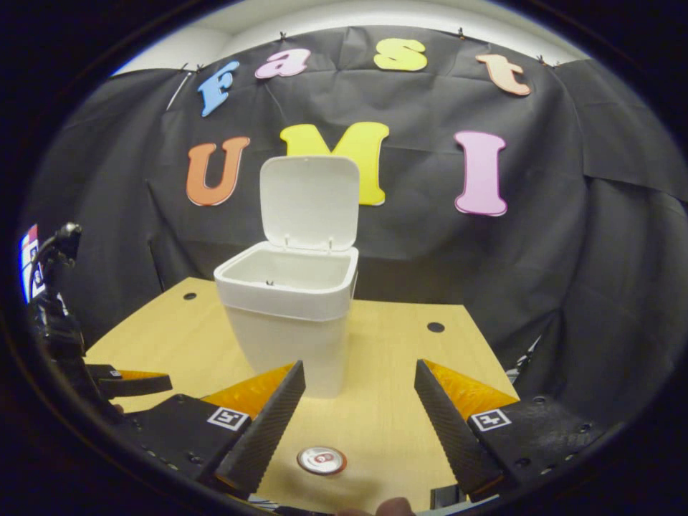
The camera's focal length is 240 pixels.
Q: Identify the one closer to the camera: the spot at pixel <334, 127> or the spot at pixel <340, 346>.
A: spot at pixel <340, 346>
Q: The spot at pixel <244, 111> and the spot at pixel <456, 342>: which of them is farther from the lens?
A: spot at pixel <244, 111>
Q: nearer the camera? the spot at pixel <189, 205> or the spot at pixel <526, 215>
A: spot at pixel <526, 215>
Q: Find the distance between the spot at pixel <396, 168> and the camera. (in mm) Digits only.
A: 598
